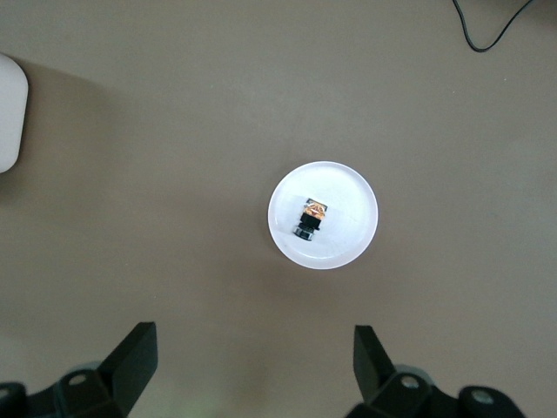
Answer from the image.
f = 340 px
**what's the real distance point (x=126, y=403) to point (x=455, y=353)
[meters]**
0.656 meters

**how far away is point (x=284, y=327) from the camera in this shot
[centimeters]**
62.1 centimeters

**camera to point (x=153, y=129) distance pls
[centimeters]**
56.9 centimeters

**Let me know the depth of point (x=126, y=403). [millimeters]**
121 millimeters

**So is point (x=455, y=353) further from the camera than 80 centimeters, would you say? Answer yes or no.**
No

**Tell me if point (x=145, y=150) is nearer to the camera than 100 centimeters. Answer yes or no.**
Yes

